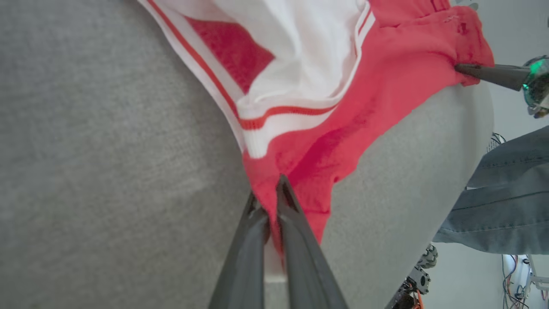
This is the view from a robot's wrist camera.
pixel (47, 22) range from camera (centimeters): 10.3
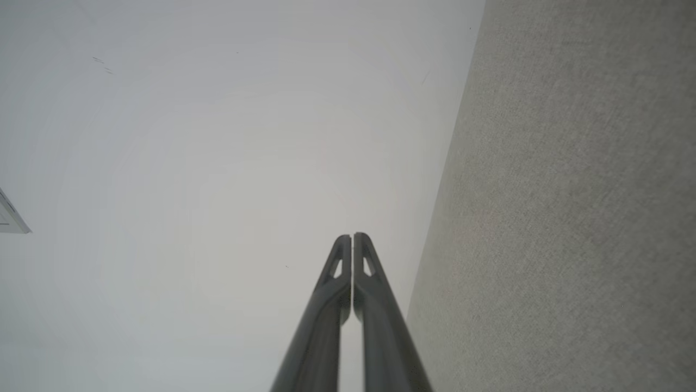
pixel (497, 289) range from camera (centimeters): 23.7
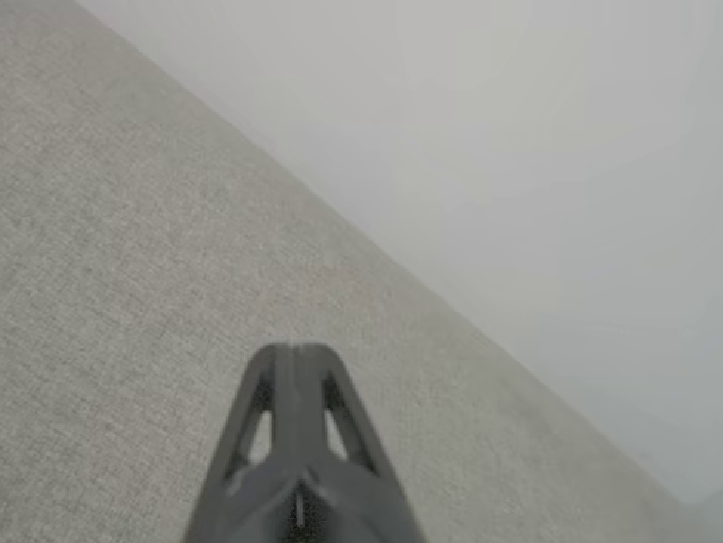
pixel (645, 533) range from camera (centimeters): 46.6
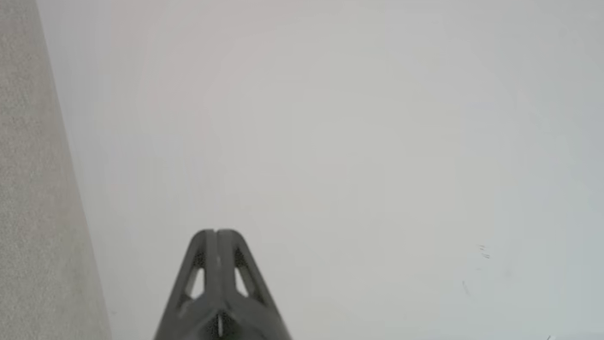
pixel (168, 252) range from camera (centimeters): 69.3
